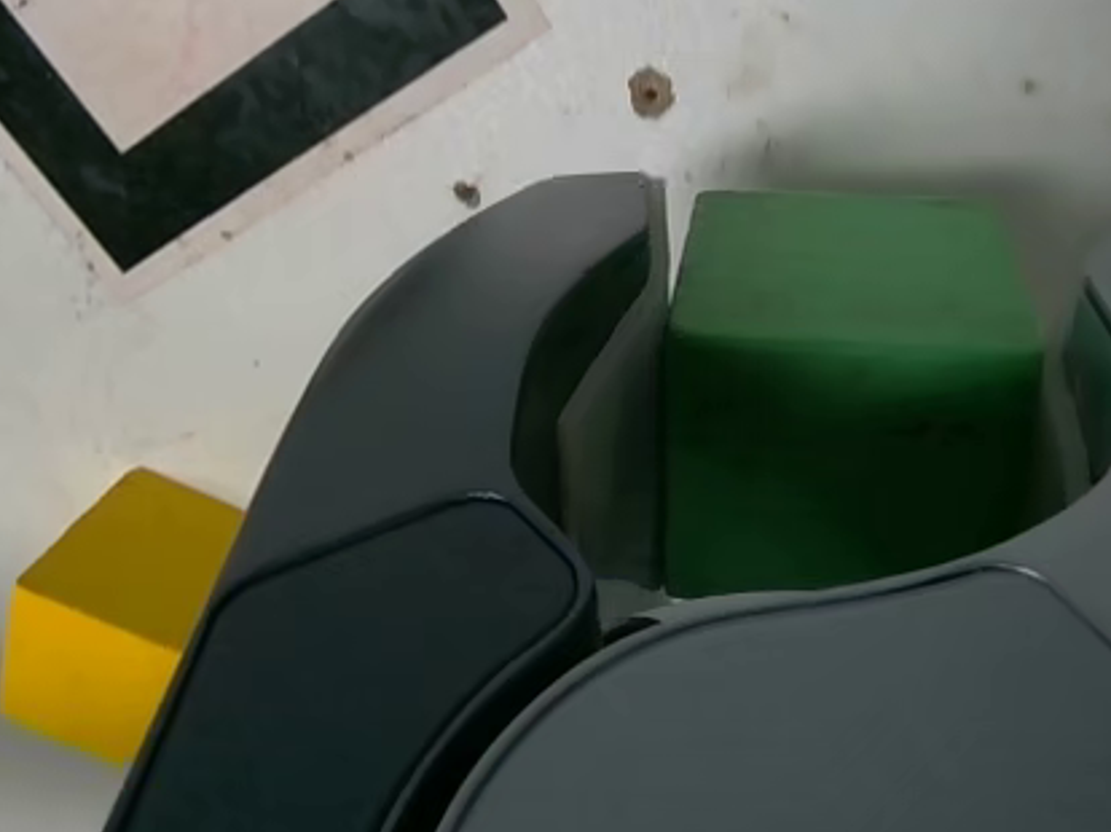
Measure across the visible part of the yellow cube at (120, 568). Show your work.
Real size ≈ 5.8 cm
Opposite edges: (45, 737), (162, 475)
Apparent size = √((162 - 45)² + (737 - 475)²) = 287 px
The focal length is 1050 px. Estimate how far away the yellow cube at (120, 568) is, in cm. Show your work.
Depth = focal length × real size / apparent size = 1050 × 5.8 / 287 = 21.2 cm
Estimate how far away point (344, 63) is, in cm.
18.2
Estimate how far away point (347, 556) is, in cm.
7.3
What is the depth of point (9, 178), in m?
0.204
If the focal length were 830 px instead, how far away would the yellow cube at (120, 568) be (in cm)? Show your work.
Depth = focal length × real size / apparent size = 830 × 5.8 / 287 = 16.8 cm
